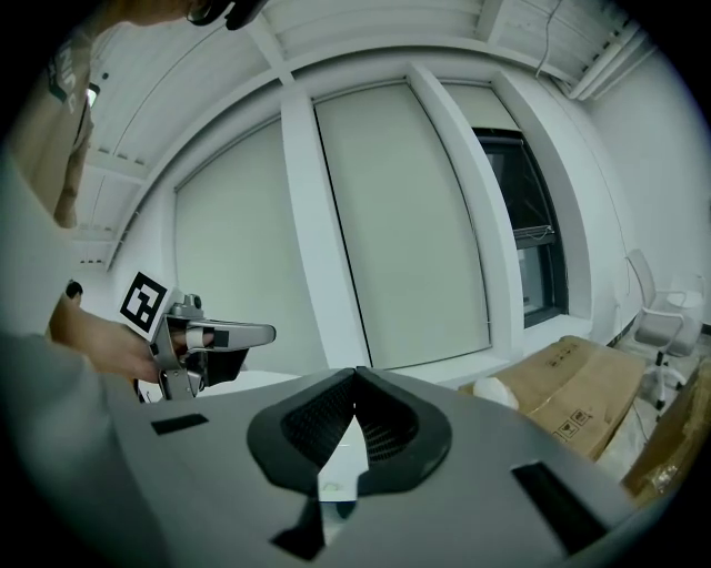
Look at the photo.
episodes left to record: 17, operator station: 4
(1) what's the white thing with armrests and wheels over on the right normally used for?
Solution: It's an office chair, used for sitting on, usually at a desk.
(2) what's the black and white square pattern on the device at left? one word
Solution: Marker
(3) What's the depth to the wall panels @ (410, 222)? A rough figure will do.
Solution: 93 cm
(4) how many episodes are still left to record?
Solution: There are 17 episodes left to record.
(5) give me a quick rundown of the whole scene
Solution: A fisheye view over a gripper with black textured fingers, in a white room with tall pale panels or blinds along the wall and a dark-framed window. On the left a person's hand is at another gripper-like device with a black and white square marker on it. Cardboard boxes and a white office chair are on the right.
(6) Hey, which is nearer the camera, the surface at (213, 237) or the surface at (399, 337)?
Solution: the surface at (399, 337)
